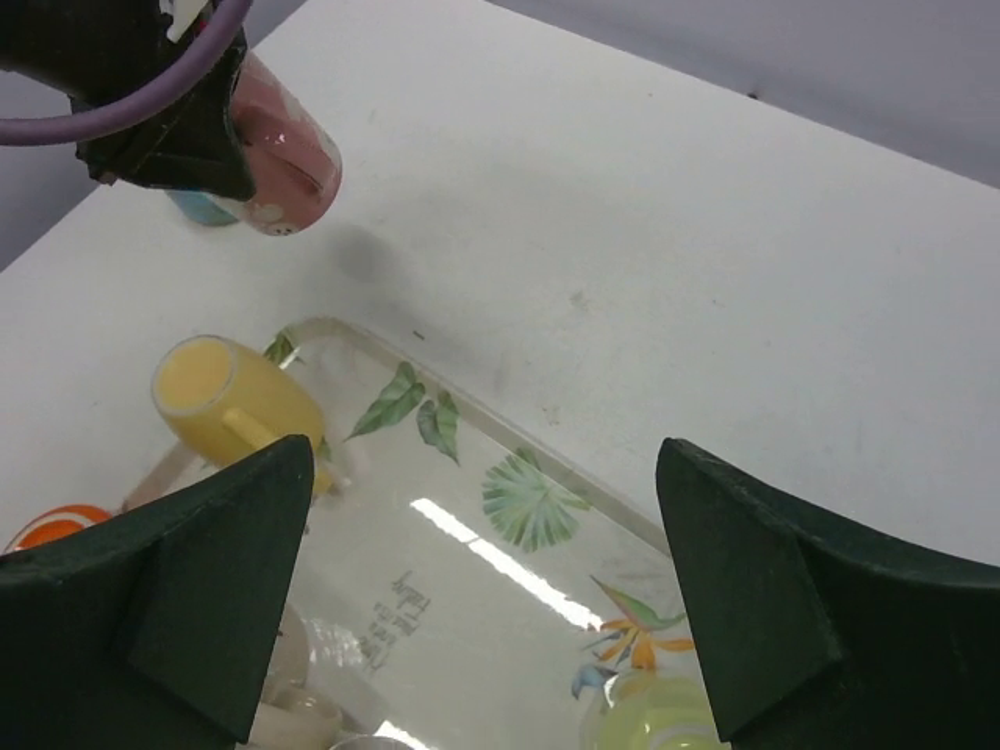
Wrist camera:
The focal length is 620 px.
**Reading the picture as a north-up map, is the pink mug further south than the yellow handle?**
No.

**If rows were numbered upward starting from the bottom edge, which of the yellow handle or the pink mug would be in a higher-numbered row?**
The pink mug.

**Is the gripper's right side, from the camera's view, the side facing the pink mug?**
No.

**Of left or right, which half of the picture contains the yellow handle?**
Left.

